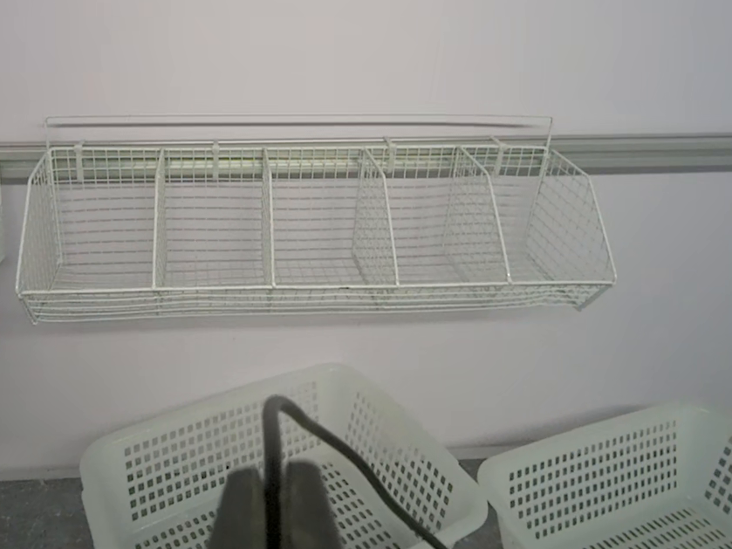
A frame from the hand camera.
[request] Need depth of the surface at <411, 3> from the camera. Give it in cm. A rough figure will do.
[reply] ~61 cm
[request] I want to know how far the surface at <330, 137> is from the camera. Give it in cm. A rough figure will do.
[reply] ~65 cm
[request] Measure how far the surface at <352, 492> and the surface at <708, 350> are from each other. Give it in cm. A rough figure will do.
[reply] ~53 cm
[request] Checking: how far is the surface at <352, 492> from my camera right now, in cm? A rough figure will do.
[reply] ~76 cm
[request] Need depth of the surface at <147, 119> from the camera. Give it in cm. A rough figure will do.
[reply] ~59 cm
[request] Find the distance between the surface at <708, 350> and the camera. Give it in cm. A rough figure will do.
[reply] ~93 cm
